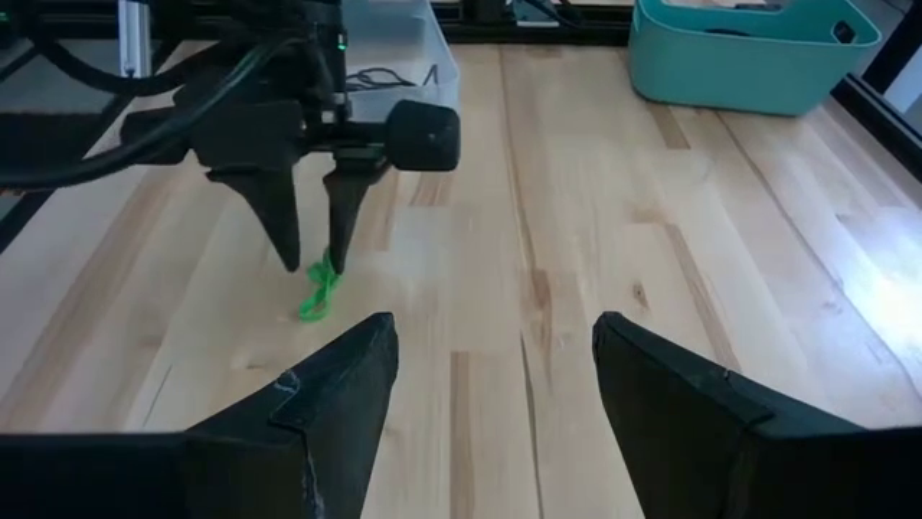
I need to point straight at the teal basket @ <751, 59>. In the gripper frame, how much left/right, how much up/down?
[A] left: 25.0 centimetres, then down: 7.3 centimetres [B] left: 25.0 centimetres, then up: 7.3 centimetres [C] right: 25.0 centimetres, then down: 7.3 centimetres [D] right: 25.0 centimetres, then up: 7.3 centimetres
D
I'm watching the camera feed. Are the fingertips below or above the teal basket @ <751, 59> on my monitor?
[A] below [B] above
A
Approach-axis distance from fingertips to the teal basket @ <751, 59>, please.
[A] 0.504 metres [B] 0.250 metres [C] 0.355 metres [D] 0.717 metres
C
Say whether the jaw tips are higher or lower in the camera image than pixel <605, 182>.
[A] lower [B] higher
A
